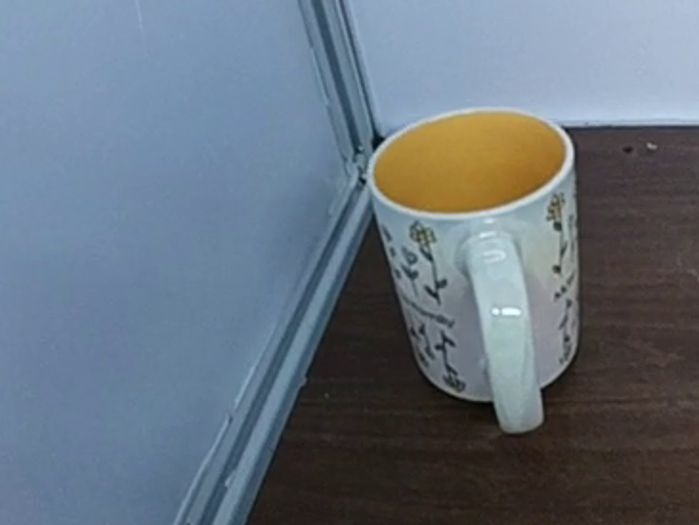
Question: Is the breadth of the mug smaller than 5 inches?
Answer: Yes.

Question: How far back from the lens is the mug? A rough figure will do.
Answer: Approx. 12 inches.

Question: How much length does the mug have? A rough figure will do.
Answer: Approx. 5 inches.

